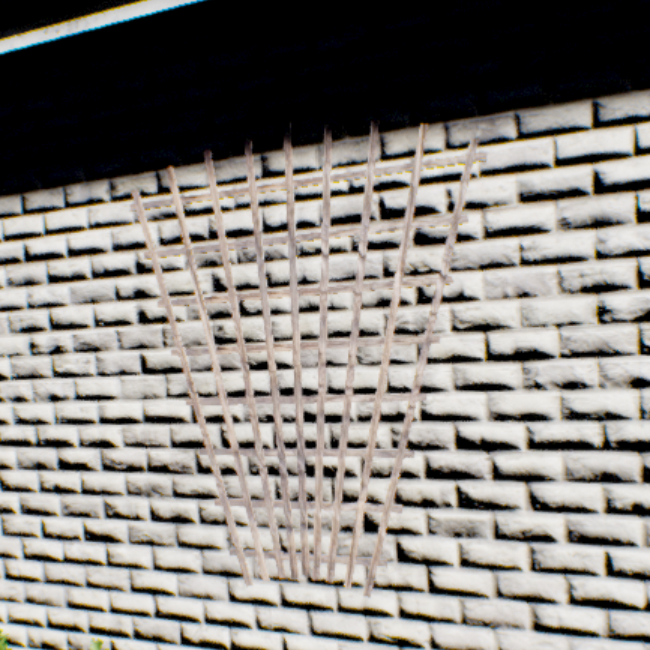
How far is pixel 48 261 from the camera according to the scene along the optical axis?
2391 millimetres

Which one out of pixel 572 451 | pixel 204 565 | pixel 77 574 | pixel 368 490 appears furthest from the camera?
pixel 77 574

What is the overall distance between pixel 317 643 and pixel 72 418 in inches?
61.7

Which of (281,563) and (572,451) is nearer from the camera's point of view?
(572,451)

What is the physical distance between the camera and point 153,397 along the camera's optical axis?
2.20m

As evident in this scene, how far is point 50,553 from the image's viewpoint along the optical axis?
2285mm

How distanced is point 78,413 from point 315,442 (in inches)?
47.7

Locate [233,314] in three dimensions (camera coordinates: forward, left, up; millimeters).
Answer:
(2108, 405, 36)

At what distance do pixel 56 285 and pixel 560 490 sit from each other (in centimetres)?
243

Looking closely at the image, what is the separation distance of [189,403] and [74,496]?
82 centimetres

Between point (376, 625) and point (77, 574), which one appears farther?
point (77, 574)

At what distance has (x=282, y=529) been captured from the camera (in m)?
2.01

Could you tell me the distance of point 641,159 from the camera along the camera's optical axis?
1.81 meters

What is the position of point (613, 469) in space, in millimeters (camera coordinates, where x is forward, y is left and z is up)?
(1745, -1053, -536)

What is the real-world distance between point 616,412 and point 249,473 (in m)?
1.47

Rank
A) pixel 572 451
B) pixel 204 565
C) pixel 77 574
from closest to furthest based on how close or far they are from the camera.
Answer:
pixel 572 451, pixel 204 565, pixel 77 574

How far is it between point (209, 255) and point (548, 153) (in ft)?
4.64

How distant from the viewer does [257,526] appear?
204 cm

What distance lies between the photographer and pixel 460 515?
1.85 meters

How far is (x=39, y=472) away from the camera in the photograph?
7.64 ft

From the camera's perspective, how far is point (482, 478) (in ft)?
6.05

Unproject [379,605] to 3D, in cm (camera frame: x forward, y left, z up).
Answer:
(189, -22, -118)
